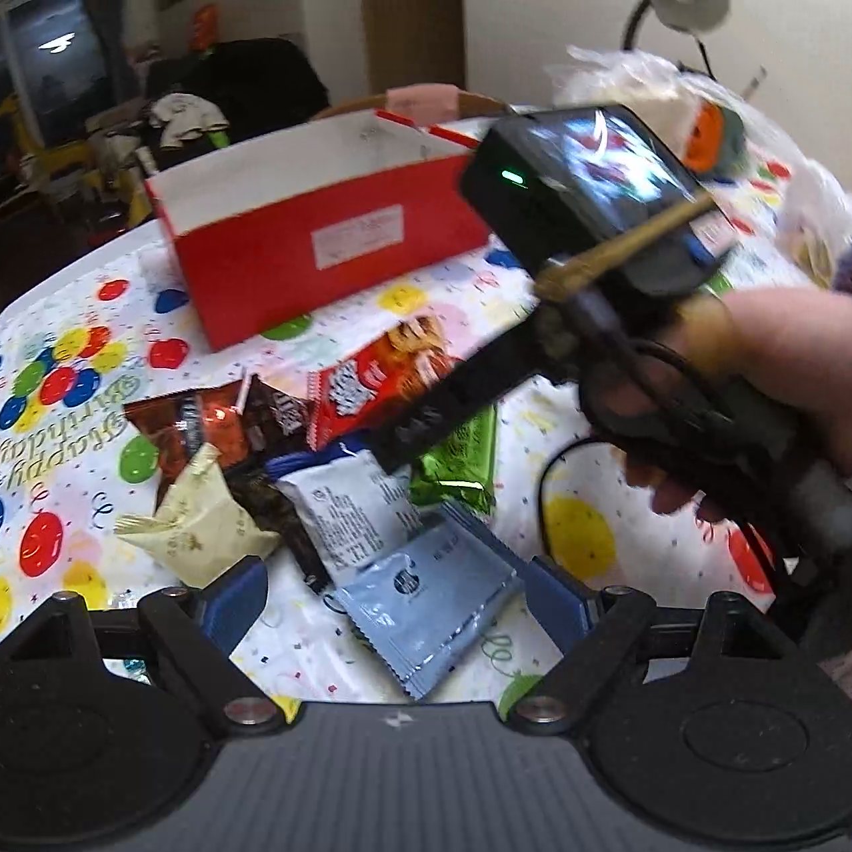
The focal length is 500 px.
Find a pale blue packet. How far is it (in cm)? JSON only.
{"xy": [427, 600], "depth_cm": 21.7}
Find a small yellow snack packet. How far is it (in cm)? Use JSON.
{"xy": [201, 531], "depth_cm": 21.1}
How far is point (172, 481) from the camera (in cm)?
25.1
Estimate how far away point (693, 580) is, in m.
0.230
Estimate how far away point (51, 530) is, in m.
0.280
